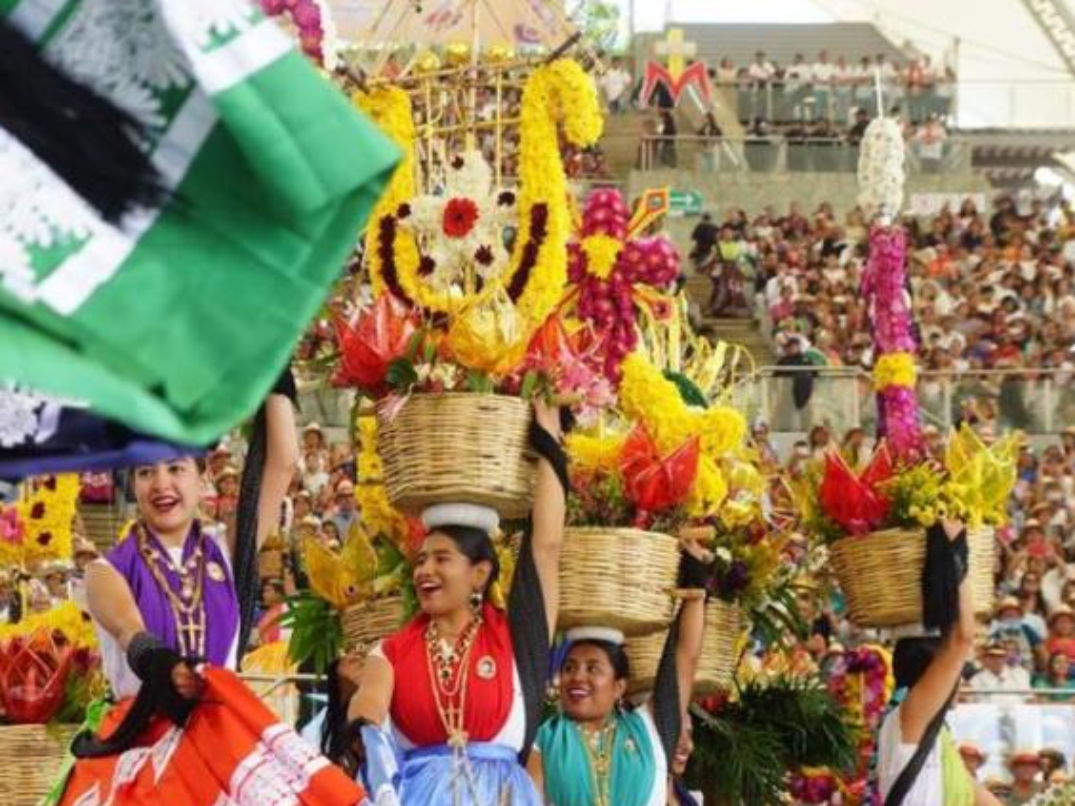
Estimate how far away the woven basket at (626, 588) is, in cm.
854.7
